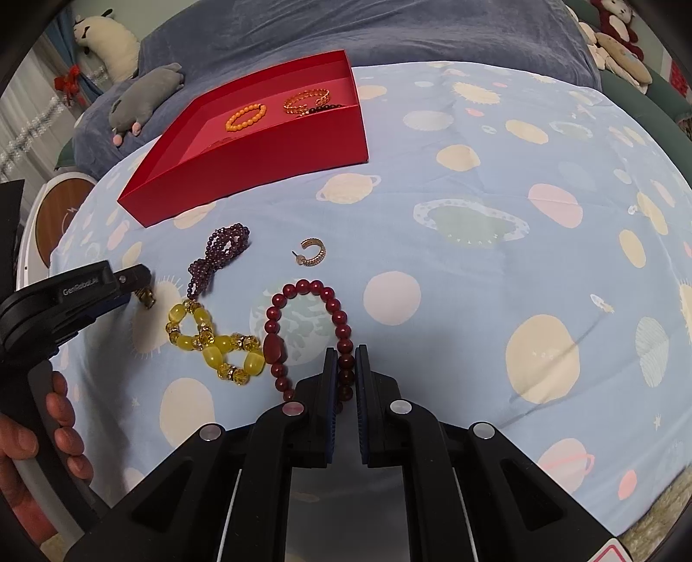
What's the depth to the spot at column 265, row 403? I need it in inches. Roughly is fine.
5 inches
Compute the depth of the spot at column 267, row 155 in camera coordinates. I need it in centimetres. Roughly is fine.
17 centimetres
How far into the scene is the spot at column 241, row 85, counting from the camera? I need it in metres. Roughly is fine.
0.29 metres
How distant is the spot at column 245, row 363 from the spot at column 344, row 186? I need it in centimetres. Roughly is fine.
13 centimetres
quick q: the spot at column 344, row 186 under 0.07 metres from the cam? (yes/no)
no
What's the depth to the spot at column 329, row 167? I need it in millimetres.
192 millimetres
